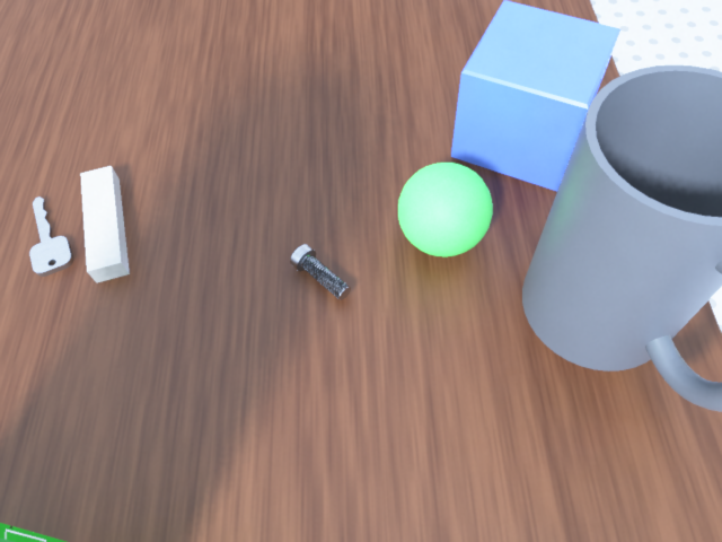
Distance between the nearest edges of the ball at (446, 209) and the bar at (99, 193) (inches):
5
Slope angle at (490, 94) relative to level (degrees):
90
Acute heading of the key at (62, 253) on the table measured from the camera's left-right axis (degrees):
65
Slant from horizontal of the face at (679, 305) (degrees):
90
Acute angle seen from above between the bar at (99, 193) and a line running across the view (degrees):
73
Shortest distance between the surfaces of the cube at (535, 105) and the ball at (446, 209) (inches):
1
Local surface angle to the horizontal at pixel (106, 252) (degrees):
0
